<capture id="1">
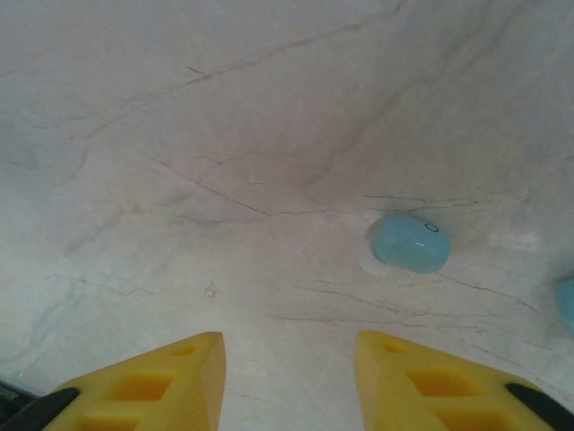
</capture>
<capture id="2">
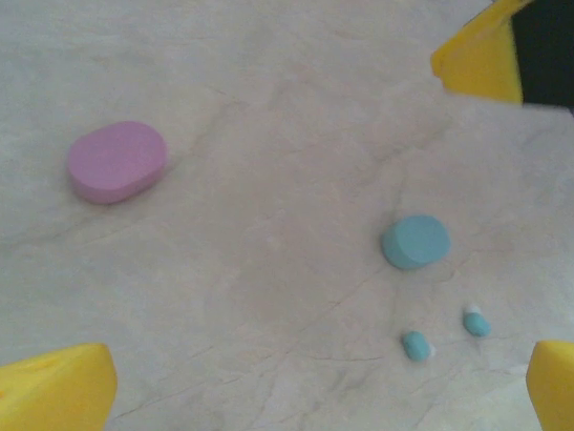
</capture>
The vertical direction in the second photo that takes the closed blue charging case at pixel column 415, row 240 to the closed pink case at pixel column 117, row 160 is up.
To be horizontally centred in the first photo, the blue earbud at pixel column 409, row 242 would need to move left.
